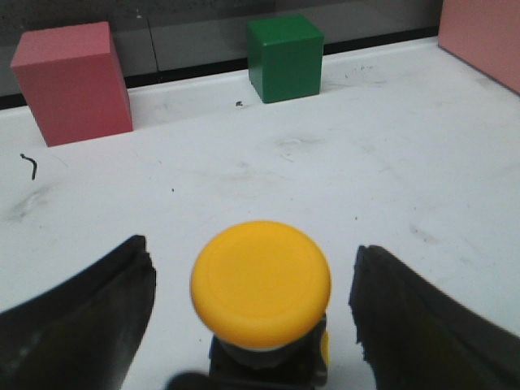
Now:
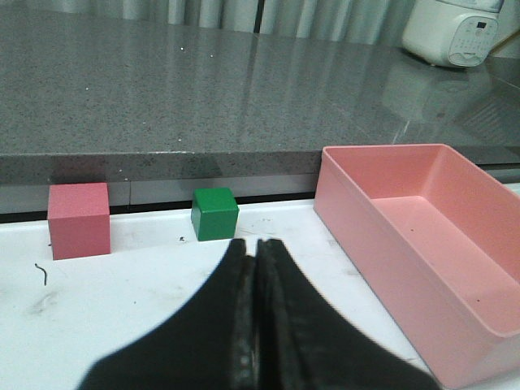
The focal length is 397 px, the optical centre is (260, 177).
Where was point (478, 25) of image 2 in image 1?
out of view
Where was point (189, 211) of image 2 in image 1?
[246, 72]
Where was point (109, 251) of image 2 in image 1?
[131, 127]
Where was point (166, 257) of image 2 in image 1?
[217, 127]
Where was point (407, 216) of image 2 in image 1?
out of view
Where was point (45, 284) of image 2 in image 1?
[34, 179]
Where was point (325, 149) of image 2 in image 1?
out of view
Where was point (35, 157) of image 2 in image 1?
out of view
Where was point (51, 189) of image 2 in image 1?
[24, 37]
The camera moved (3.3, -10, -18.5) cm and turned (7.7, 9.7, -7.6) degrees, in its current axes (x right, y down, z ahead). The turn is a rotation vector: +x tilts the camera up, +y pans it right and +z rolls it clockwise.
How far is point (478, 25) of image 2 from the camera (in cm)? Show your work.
Same point in image 1: out of view, so can't triangulate
Depth by eye ≈ 106.5 cm
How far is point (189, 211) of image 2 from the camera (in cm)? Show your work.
Same point in image 1: (246, 72)
Lens distortion: small
Without the rotation = (246, 72) rotated by (-7.7, -9.7, 7.6) degrees = (190, 121)
Shift in y = 121 - 211 = -90 px
Pixels from centre = 121 - 177 = -56 px
Depth = (focal length * move down - pixels from centre * move ahead) / shift = (397 * (-10) - (-56) * (-18.5)) / (-90) = (-3970 - 1036) / (-90) = -5006 / (-90) = 55.6 cm
